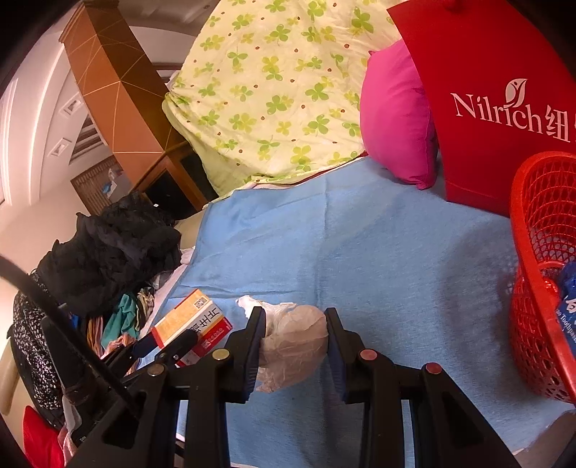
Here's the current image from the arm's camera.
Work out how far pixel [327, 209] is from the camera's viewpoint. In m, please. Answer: 0.49 metres, roughly.
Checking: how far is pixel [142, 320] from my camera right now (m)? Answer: Around 0.58 metres.
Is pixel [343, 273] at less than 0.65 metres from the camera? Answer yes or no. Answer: yes
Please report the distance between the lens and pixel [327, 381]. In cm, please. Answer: Its depth is about 21 centimetres.
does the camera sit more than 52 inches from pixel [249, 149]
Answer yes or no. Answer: no
